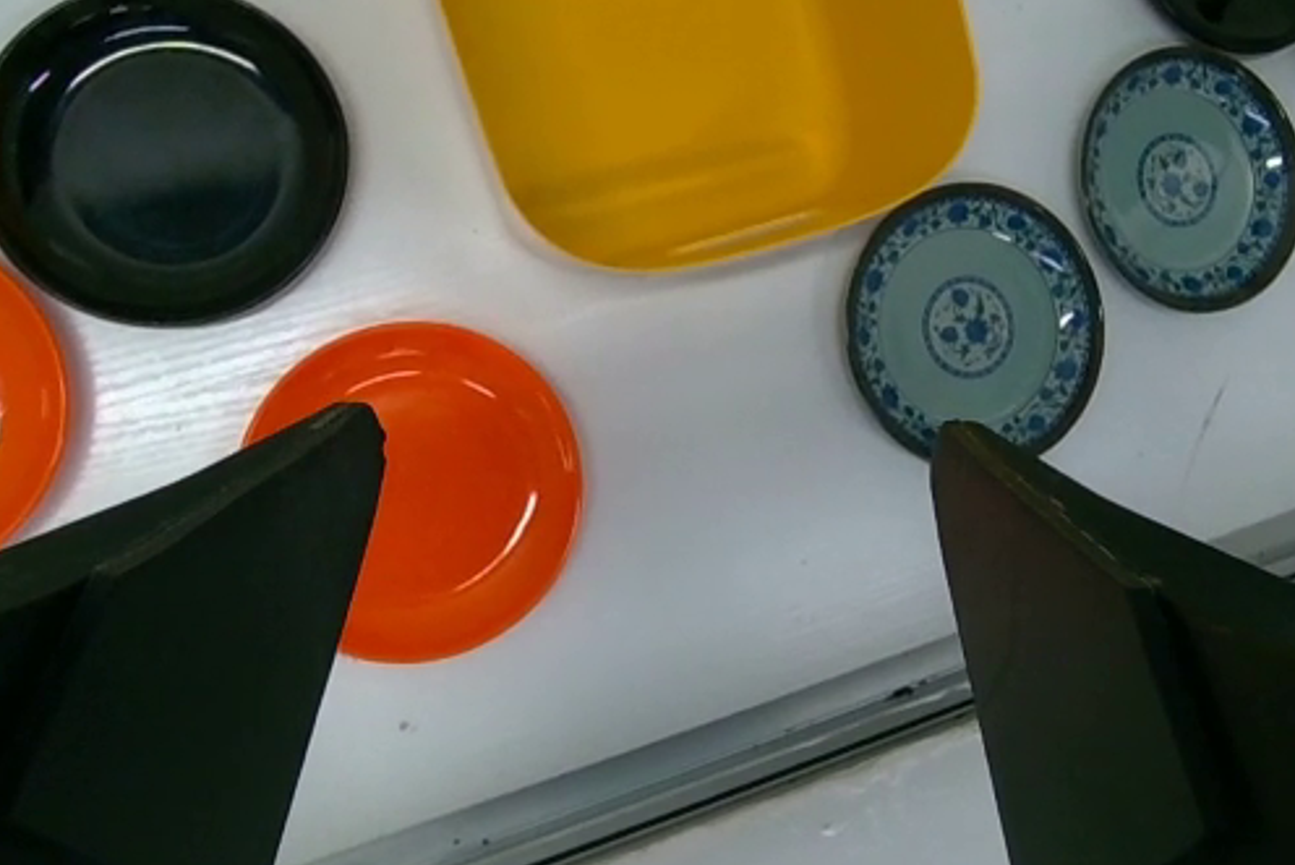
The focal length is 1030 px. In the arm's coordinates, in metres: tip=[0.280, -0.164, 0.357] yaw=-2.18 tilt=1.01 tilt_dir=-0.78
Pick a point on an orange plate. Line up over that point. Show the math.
Orange plate: pixel (479, 505)
Going straight down, the gripper lands at: (483, 426)
Error right in the picture ≈ -0.001 m
Error up in the picture ≈ -0.036 m
Picture right, in the arm's axes = (cos(yaw), sin(yaw)) = (cos(-2.18), sin(-2.18)) = (-0.572, -0.820)
Picture up, in the arm's axes = (-sin(yaw), cos(yaw)) = (0.820, -0.572)
Move = error right · picture right + error up · picture up = -0.001 · (-0.572, -0.820) + (-0.036) · (0.820, -0.572) = (-0.029, 0.021) m
Target = tip + move = (0.280, -0.164) + (-0.029, 0.021) = (0.251, -0.143) m
Distance to move = √((-0.029)² + 0.021²) = 0.036 m
Lined up already (within 0.02 m)? 0.036 ≥ 0.02, so no
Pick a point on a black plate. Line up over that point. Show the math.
Black plate: pixel (155, 139)
Going straight down, the gripper lands at: (483, 426)
Error right in the picture ≈ -0.146 m
Error up in the picture ≈ 0.124 m
Picture right, in the arm's axes = (cos(yaw), sin(yaw)) = (cos(-2.18), sin(-2.18)) = (-0.572, -0.820)
Picture up, in the arm's axes = (-sin(yaw), cos(yaw)) = (0.820, -0.572)
Move = error right · picture right + error up · picture up = -0.146 · (-0.572, -0.820) + 0.124 · (0.820, -0.572) = (0.185, 0.049) m
Target = tip + move = (0.280, -0.164) + (0.185, 0.049) = (0.465, -0.115) m
Distance to move = √(0.185² + 0.049²) = 0.191 m
Lined up already (within 0.02 m)? 0.191 ≥ 0.02, so no
